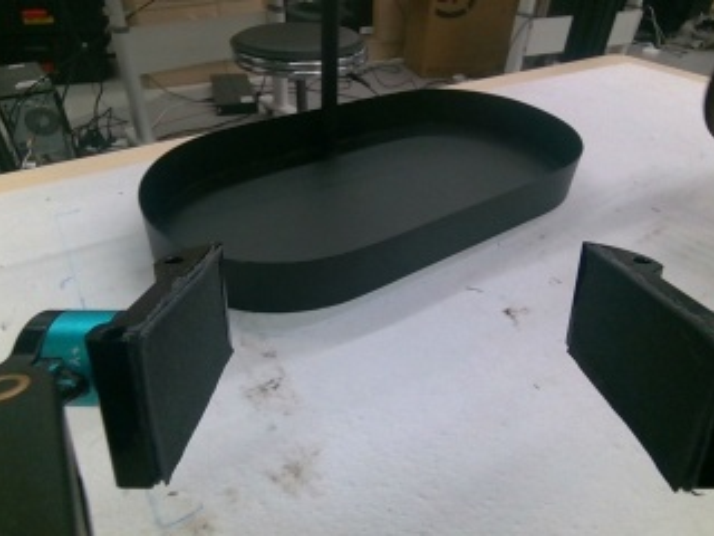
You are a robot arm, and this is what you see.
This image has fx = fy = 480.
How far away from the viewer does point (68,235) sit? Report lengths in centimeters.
Roughly 27 centimeters.

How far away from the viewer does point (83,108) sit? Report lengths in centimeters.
Roughly 208 centimeters.

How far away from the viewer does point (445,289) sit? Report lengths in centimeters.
Roughly 25 centimeters.

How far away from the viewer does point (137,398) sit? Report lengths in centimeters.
Roughly 7 centimeters.

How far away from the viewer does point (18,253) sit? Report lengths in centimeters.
Roughly 26 centimeters.

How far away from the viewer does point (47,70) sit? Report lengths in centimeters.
Roughly 226 centimeters.

